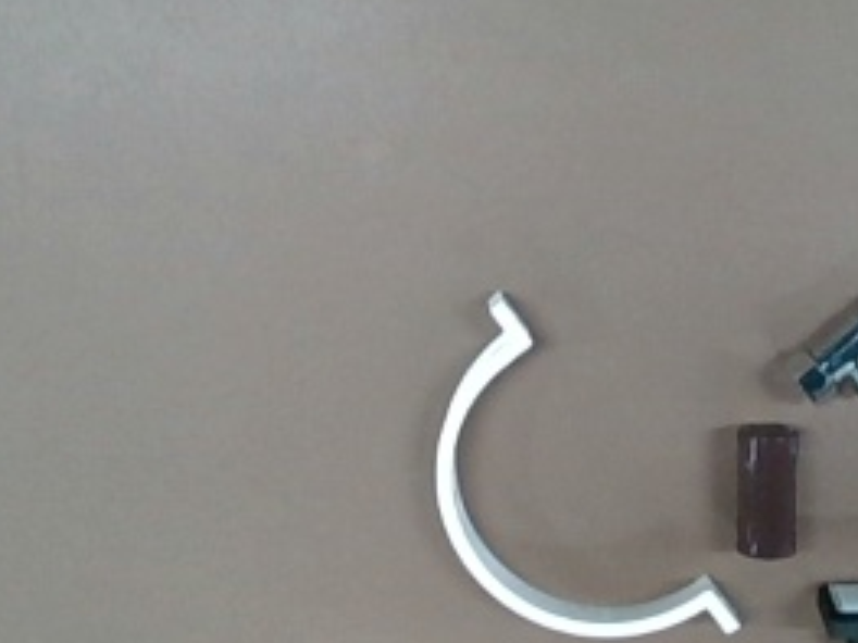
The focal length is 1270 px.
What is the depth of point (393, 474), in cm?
62.7
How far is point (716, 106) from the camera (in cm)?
59.1
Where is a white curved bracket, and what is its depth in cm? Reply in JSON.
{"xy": [699, 598], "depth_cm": 61.2}
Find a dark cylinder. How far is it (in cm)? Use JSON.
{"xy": [765, 445], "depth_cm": 59.6}
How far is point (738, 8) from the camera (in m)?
0.582
